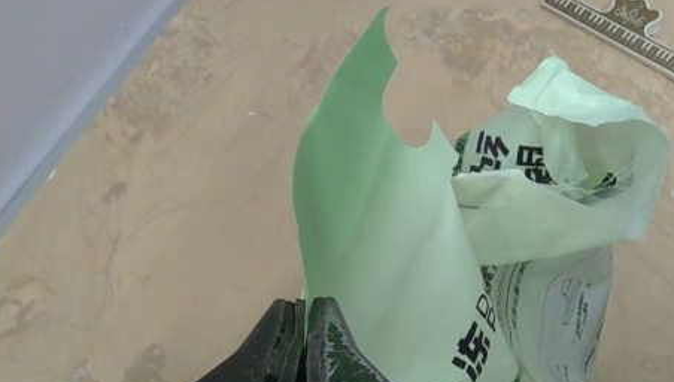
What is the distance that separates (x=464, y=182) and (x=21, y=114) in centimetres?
49.2

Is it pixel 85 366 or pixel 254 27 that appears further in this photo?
pixel 254 27

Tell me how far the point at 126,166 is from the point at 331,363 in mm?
499

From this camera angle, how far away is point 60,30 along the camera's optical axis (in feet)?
1.90

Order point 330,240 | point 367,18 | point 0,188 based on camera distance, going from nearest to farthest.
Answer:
point 330,240, point 0,188, point 367,18

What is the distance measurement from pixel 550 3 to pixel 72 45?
44.3 centimetres

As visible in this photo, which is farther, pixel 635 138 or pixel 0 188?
pixel 0 188

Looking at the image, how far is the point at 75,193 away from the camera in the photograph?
1.816ft

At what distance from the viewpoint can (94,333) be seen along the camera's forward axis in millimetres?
478

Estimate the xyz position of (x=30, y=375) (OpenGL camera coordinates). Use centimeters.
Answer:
(-22.6, -13.6, -46.7)

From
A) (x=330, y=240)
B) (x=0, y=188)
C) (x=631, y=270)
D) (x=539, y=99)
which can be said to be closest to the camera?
(x=330, y=240)

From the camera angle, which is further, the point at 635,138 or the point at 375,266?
the point at 635,138

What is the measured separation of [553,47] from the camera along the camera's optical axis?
0.57 meters

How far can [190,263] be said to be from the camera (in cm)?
50.1

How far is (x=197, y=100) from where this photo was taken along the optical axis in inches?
23.35

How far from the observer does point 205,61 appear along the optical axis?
62.0 centimetres

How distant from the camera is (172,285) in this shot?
1.613 ft

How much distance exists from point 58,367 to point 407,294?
0.39m

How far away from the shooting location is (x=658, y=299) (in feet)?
1.42

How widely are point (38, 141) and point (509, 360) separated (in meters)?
0.51

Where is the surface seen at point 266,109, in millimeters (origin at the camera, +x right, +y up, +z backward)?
(-63, 72, -575)

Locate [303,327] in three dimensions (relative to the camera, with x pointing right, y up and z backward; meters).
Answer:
(-0.006, -0.026, -0.121)

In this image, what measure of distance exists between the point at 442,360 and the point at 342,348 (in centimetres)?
7.4
